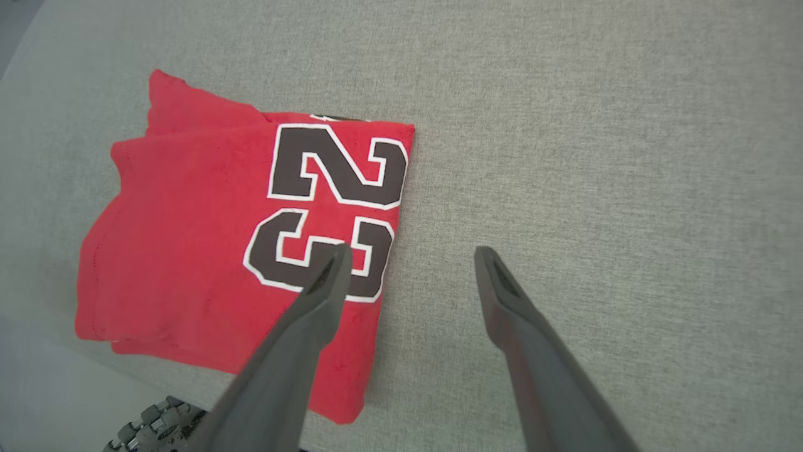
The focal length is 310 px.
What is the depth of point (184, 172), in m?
0.20
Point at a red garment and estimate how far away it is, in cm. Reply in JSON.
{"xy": [188, 286], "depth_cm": 18.8}
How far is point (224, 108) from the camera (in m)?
0.20
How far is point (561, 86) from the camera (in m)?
0.17
